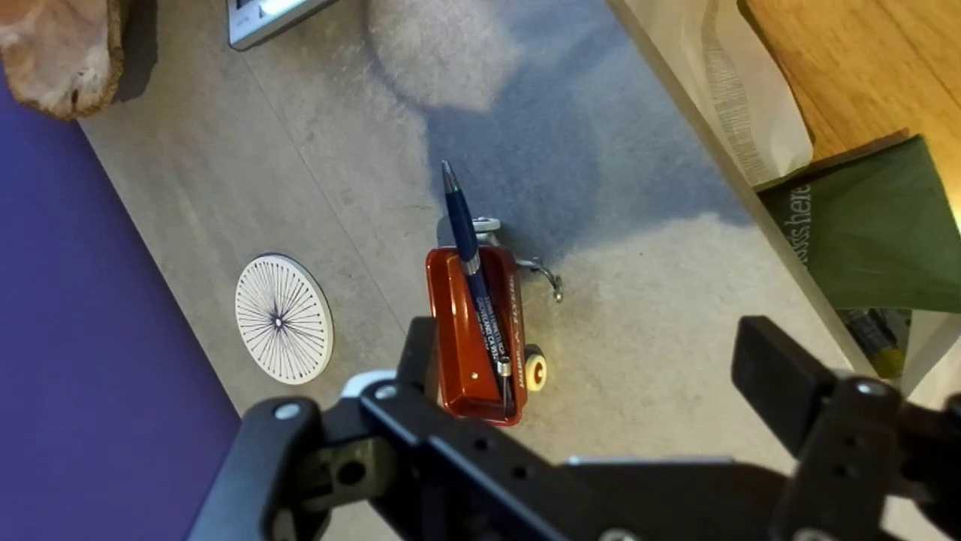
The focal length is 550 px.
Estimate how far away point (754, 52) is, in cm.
80.7
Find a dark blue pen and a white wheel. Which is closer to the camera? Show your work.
Dark blue pen: at (459, 213), depth ≈ 27.6 cm
White wheel: at (535, 367), depth ≈ 32.2 cm
Depths: 27.6 < 32.2
Answer: dark blue pen
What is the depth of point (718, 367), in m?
0.279
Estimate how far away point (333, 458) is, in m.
0.111
